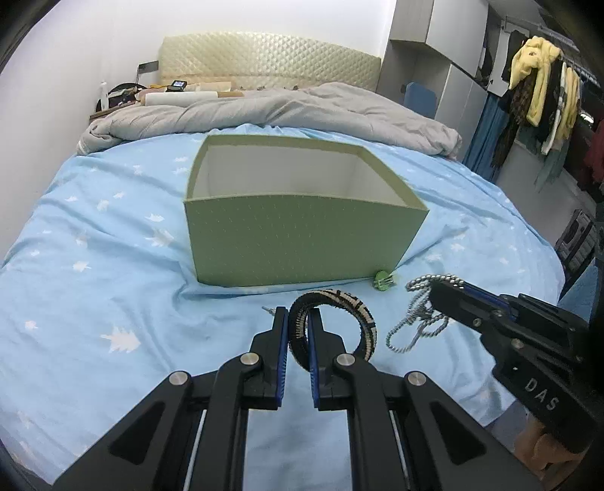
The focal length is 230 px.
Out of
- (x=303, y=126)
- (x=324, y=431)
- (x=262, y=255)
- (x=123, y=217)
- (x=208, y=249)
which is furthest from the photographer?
(x=303, y=126)

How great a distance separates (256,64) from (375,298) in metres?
1.790

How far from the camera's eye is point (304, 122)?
68.2cm

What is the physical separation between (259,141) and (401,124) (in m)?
0.889

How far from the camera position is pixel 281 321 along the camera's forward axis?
4.19 inches

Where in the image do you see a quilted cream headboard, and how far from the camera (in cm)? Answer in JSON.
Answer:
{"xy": [264, 64], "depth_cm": 127.8}

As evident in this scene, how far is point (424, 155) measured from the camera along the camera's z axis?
767mm

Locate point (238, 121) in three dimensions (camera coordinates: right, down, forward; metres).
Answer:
(-0.183, -0.412, 0.625)

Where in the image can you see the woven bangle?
(341, 320)

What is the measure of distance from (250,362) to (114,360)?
7.20 inches

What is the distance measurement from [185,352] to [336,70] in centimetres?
201.6

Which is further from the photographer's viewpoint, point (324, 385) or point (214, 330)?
point (214, 330)

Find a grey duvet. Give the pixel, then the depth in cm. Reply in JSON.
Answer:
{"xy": [283, 110], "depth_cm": 65.9}

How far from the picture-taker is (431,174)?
64.2 cm

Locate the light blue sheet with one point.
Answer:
[94,245]

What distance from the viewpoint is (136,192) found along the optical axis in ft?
1.109

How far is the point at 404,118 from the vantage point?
0.895m

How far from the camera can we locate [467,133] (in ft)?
5.343

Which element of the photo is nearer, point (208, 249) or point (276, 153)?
point (208, 249)

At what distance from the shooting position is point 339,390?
0.219ft

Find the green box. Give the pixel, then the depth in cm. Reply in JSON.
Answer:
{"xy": [302, 242], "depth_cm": 21.6}

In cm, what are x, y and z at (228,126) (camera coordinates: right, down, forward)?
(-21.2, -39.4, 62.4)
